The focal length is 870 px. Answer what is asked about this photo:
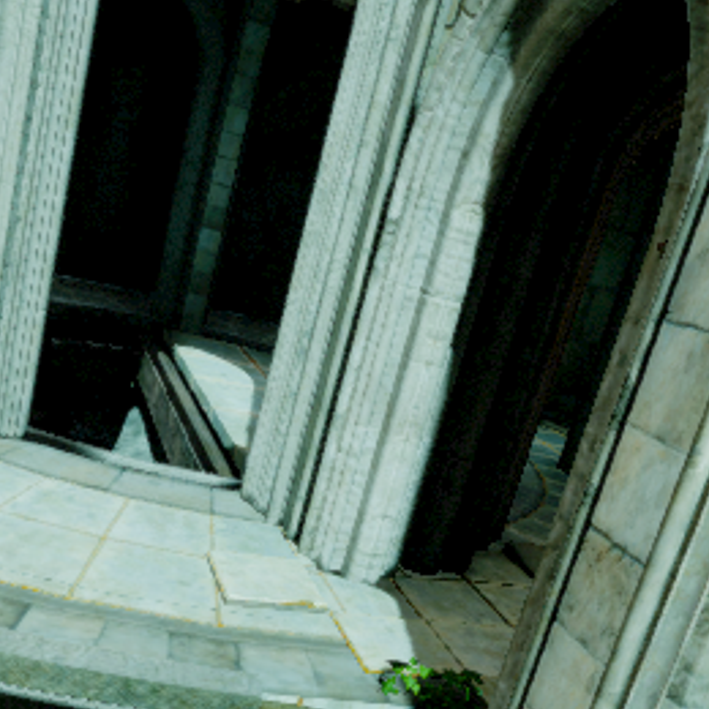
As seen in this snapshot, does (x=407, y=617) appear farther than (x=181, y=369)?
No

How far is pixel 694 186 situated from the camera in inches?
149

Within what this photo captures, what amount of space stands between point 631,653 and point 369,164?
4862mm

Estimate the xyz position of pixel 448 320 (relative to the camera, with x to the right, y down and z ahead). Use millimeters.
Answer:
(716, -212, 6734)

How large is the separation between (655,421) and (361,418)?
11.3ft

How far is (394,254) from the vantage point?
22.4 ft

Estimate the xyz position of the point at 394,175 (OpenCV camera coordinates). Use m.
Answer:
(0.31, -1.35, 7.11)

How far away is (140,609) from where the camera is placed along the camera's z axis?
223 inches

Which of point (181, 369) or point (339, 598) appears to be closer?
point (339, 598)

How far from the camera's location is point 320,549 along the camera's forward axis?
7182mm

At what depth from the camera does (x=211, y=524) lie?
7.42 meters

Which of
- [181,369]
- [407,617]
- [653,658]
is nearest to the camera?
[653,658]

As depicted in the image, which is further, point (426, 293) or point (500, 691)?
point (426, 293)

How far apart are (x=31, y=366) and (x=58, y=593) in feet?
10.3

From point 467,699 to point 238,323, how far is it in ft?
45.5

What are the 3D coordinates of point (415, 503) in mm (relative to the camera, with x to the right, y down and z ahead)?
(514, 1282, 7197)

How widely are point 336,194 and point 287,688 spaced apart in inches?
164

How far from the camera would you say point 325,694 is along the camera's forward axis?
5217mm

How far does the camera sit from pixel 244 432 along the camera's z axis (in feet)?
35.4

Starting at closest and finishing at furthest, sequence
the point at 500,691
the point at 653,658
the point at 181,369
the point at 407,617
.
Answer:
1. the point at 653,658
2. the point at 500,691
3. the point at 407,617
4. the point at 181,369

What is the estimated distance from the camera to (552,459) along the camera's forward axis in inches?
539

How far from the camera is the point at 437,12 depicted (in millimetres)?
6937

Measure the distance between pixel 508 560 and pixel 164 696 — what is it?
14.9 feet
